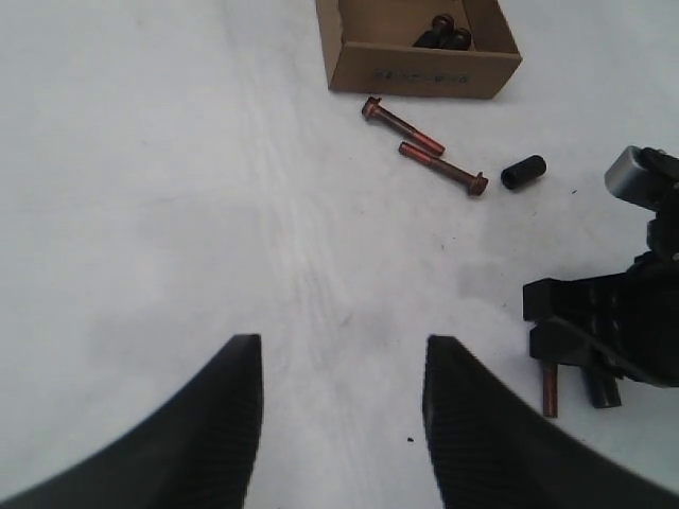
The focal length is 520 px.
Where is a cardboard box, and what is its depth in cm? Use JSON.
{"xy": [383, 25], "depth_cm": 47.0}
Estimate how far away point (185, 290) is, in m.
0.33
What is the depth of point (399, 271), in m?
0.38
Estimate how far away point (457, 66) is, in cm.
41.3
